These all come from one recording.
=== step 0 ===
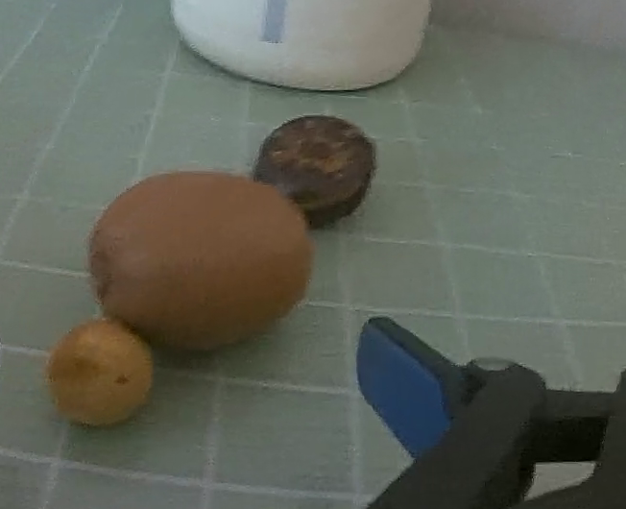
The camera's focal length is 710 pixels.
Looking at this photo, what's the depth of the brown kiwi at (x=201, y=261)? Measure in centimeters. approximately 17.4cm
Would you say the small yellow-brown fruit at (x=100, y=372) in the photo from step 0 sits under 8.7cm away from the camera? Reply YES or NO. NO
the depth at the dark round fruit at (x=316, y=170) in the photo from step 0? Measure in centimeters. approximately 23.4cm
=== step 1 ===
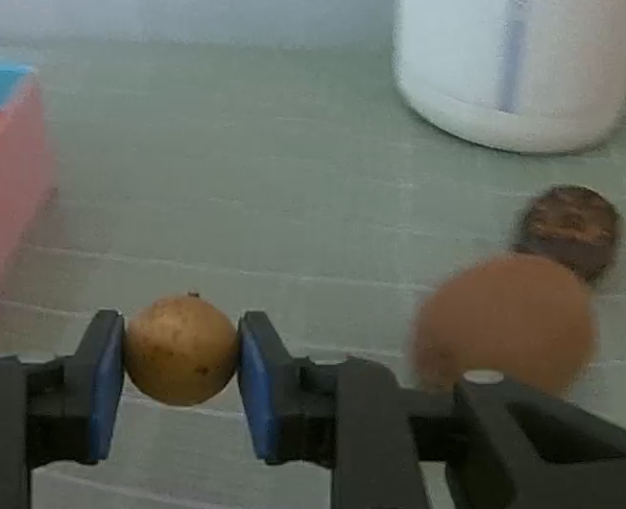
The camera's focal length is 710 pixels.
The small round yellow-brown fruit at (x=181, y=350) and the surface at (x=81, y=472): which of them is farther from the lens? the surface at (x=81, y=472)
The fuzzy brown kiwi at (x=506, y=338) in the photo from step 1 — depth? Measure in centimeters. approximately 19.4cm
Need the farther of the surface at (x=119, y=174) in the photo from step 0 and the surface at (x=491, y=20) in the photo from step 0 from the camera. the surface at (x=491, y=20) in the photo from step 0
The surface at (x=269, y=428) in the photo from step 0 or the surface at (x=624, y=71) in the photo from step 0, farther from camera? the surface at (x=624, y=71) in the photo from step 0
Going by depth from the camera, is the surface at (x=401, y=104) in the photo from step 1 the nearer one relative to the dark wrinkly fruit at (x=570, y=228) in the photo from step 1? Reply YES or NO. NO
